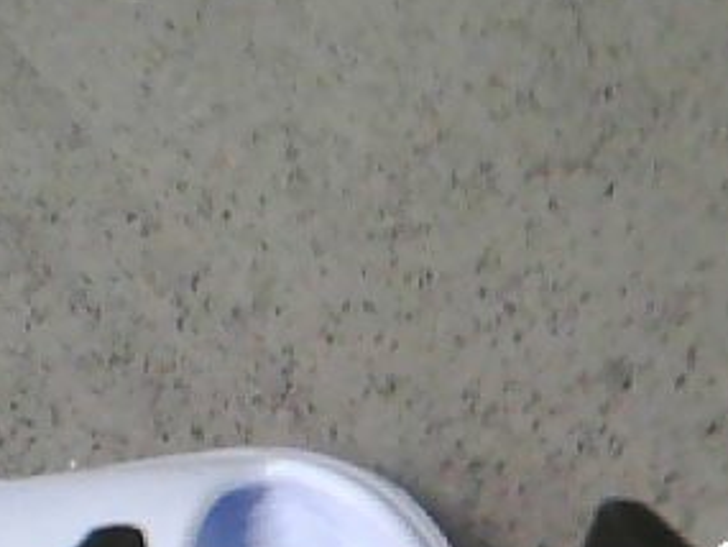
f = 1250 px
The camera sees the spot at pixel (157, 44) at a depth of 39 cm.
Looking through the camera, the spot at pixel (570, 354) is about 26 cm away.
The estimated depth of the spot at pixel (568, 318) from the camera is 27 cm.
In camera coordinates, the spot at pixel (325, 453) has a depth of 27 cm.
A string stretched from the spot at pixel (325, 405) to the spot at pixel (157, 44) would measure 16 cm.
